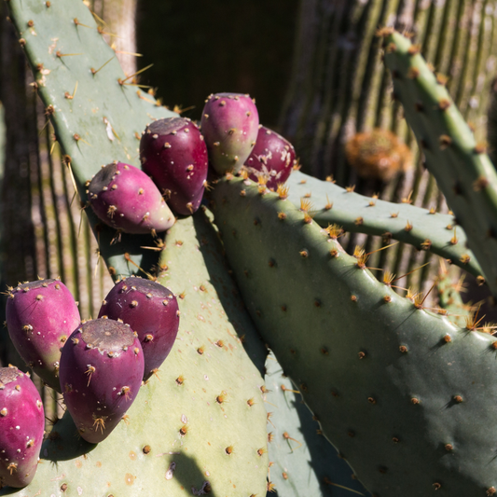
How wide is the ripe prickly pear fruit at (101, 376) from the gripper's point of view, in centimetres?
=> 4.2 cm.
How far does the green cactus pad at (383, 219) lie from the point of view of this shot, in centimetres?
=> 56.7 cm.
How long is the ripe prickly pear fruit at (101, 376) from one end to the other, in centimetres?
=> 6.5 cm.
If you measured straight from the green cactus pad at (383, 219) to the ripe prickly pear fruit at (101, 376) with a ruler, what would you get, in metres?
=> 0.248 m.
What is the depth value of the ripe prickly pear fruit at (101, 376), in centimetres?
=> 40.9 cm.
